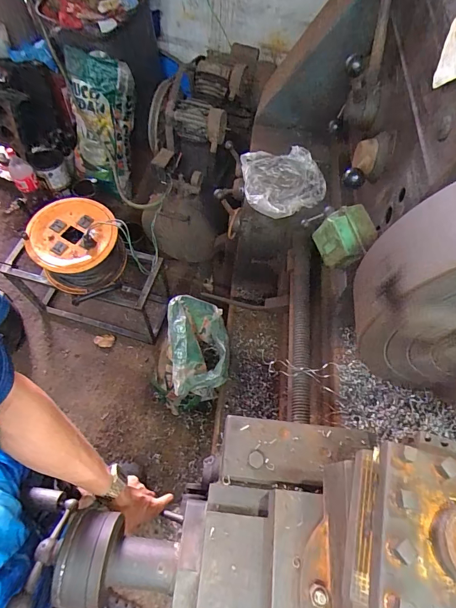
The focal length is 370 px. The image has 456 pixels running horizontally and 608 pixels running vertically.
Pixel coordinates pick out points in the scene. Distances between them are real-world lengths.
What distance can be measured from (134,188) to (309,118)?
1015 mm

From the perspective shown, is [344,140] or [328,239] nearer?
[328,239]

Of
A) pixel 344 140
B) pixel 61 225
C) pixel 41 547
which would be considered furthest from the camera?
pixel 61 225

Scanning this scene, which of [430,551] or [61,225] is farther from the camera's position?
[61,225]

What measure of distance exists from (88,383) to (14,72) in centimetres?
142.4

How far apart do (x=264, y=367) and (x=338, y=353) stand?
341 mm

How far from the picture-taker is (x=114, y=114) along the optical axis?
1573mm

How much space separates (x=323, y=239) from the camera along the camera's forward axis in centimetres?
65.6

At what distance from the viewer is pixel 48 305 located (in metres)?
1.543

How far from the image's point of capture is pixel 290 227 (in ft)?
2.998

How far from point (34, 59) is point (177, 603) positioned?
2026 millimetres

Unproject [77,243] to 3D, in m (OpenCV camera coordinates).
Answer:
(-0.476, -0.192, 1.154)

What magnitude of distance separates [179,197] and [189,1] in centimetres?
87.4

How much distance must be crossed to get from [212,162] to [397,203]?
34.14 inches

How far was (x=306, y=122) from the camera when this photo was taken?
98.7cm

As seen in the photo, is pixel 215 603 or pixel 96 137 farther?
pixel 96 137

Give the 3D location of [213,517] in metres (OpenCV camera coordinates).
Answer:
(-0.020, 0.287, 0.491)

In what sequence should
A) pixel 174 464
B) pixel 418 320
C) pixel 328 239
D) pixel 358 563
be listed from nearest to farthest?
pixel 358 563 → pixel 418 320 → pixel 328 239 → pixel 174 464

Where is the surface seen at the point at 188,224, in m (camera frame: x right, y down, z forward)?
(-0.143, -0.287, 1.324)

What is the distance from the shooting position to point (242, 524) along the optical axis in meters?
0.486

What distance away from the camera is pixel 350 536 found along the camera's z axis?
0.372 m

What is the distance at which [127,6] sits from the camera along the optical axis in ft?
4.571

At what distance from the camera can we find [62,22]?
1.381 metres
